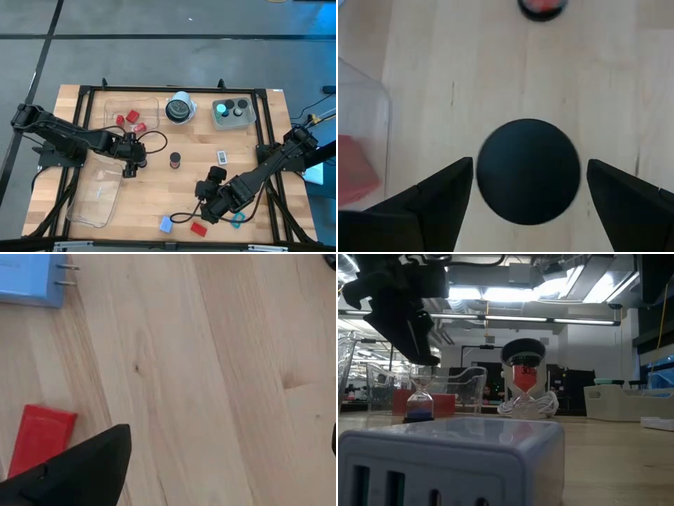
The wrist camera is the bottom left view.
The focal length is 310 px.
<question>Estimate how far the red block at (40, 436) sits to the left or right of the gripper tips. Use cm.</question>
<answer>13.4 to the left</answer>
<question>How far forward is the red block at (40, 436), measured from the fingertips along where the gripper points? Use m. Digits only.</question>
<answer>0.100</answer>
